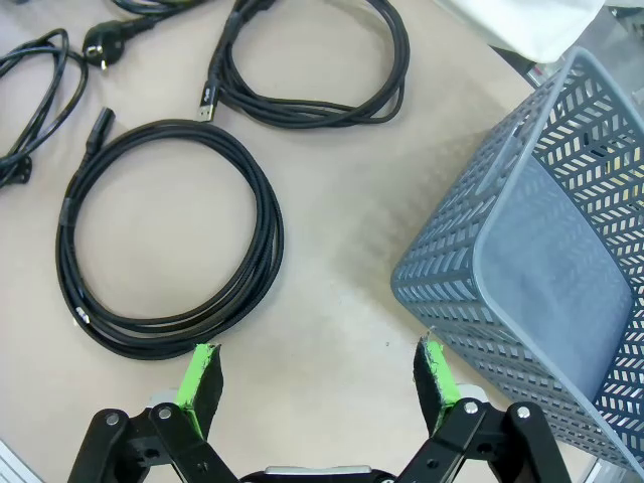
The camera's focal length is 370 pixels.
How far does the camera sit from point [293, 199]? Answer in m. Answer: 0.260 meters.
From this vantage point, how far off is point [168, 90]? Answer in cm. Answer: 25.3 centimeters.
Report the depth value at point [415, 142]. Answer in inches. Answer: 11.3 inches.
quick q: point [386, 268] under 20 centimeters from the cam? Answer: No.
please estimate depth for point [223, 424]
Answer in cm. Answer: 22.8 centimeters.
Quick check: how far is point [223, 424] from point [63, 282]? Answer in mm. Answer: 150 millimeters.
